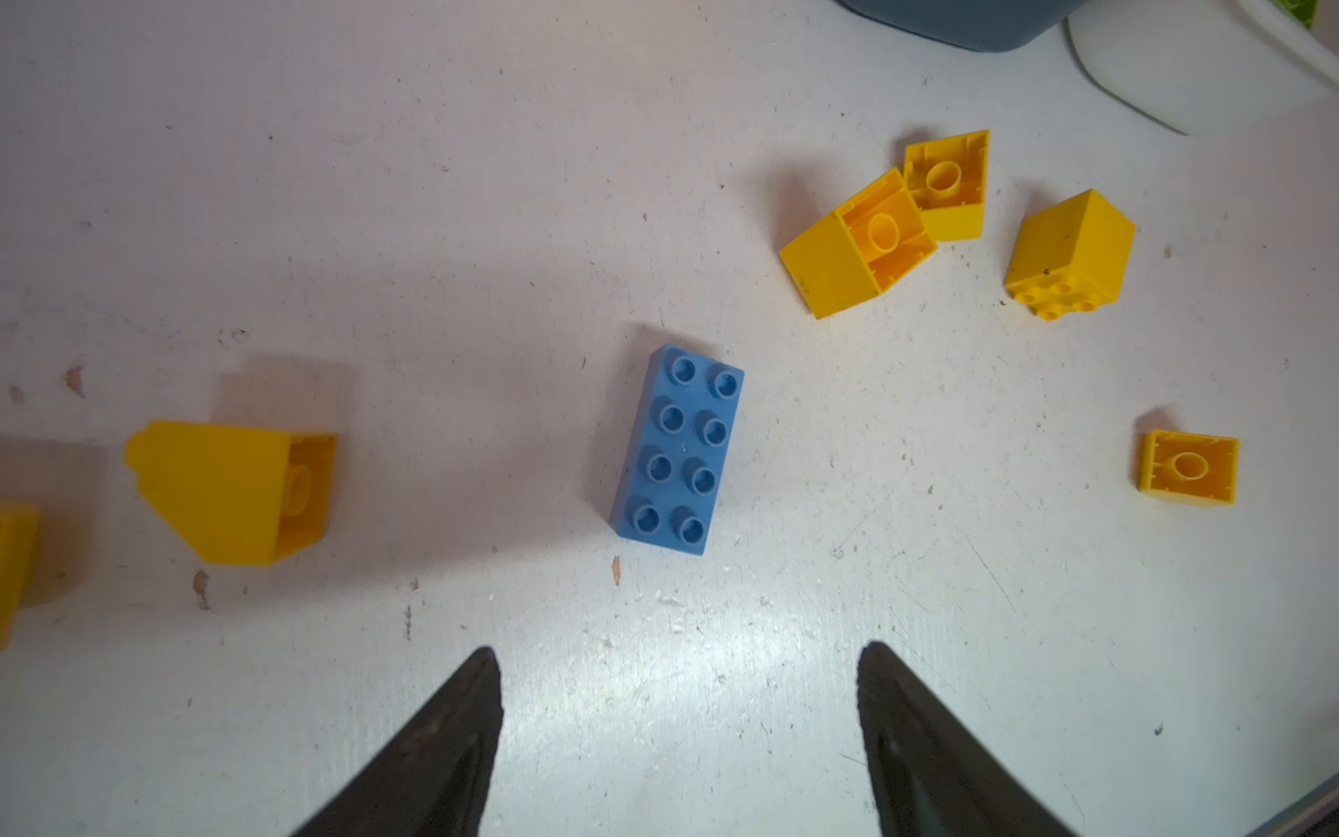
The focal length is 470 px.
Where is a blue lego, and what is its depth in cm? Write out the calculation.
Pixel: (690, 390)
Endpoints: (632, 437), (724, 460)
Apparent size = sqrt((724 - 632)^2 + (460 - 437)^2) = 95 px
True size ≈ 3.3 cm
Depth = focal length * true size / apparent size = 470 * 3.3 / 95 = 16.3 cm
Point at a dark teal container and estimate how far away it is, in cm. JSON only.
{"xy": [978, 33], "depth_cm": 21.5}
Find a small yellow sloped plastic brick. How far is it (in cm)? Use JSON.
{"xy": [234, 483], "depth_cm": 11.5}
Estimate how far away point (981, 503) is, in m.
0.224
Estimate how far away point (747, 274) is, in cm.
19.3
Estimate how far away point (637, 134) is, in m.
0.182
